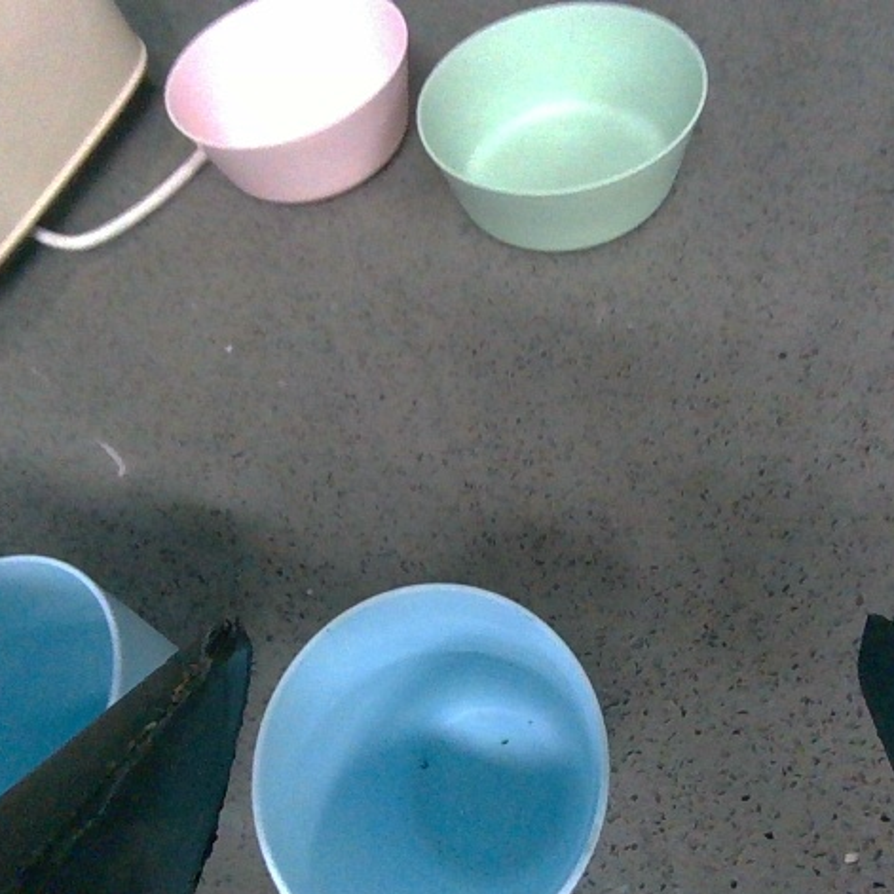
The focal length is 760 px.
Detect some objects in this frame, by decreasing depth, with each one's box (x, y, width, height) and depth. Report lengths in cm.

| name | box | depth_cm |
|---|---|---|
| pink cup | [165, 0, 243, 203] | 39.2 |
| light green cup | [418, 2, 290, 249] | 35.4 |

